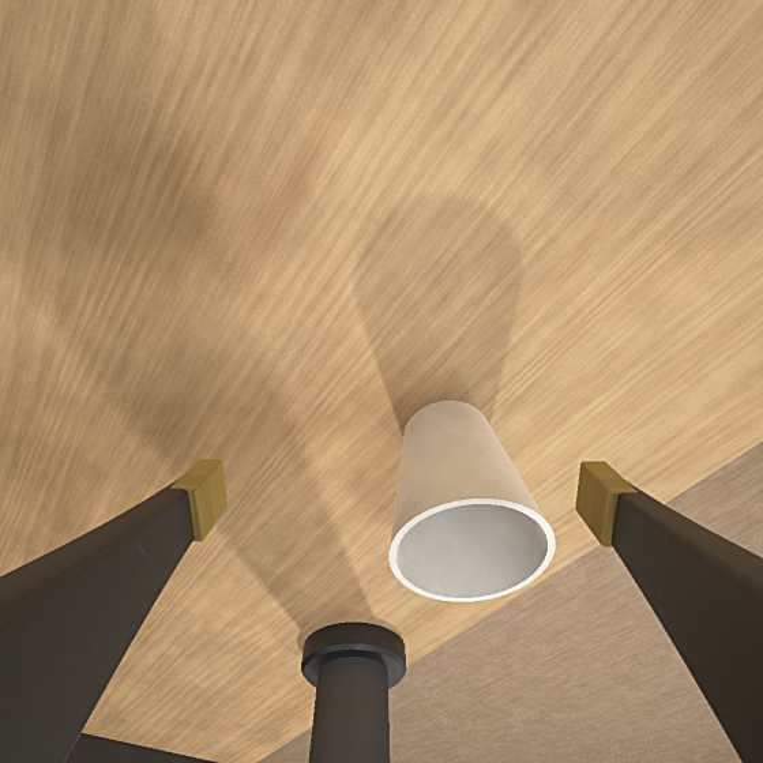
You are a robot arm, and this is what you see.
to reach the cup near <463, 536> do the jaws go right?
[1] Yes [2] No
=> 1
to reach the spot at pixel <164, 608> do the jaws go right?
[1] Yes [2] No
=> 2
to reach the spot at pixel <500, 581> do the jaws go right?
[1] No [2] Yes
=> 2
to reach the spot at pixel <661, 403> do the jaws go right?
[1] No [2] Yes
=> 2
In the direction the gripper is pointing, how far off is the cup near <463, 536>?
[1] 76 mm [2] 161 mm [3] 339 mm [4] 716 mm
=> 1
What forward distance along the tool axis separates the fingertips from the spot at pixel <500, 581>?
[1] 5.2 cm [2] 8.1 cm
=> 1
